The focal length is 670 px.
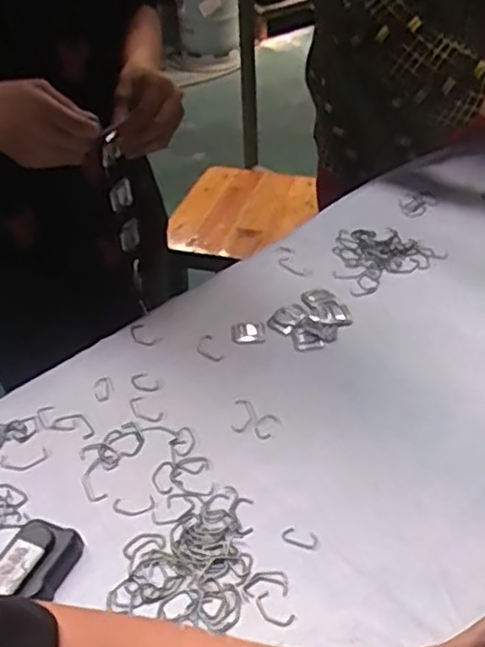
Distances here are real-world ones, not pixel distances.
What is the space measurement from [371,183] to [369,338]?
327 mm

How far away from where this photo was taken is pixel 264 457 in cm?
57.6

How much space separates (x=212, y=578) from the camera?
486mm

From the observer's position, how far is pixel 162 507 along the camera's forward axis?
1.768 feet

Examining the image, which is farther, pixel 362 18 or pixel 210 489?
pixel 362 18

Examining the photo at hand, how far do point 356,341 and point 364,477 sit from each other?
0.185m

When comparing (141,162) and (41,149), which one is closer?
(41,149)

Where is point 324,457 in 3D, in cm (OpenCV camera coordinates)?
(7.1, 11.8, 57.3)

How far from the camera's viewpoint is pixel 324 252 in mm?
819

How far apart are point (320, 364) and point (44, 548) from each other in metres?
0.319

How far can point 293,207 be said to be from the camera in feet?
4.298

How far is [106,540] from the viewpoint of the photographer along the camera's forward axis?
0.514 meters

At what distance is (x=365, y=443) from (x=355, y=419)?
0.031 metres

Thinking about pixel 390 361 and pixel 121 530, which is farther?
pixel 390 361

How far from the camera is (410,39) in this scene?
855 mm

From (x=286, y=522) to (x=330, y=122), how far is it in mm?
693

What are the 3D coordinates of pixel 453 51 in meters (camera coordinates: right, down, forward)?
(0.248, -0.315, 0.815)

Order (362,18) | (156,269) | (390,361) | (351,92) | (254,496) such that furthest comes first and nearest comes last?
(156,269) > (351,92) > (362,18) > (390,361) > (254,496)

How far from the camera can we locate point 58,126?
0.658 meters

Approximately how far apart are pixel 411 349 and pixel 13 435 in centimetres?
39.5

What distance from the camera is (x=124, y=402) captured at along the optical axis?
63.6 cm

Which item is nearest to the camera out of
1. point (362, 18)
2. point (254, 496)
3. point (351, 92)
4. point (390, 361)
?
point (254, 496)

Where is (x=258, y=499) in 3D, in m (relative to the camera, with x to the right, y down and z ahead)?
(0.013, 0.146, 0.539)
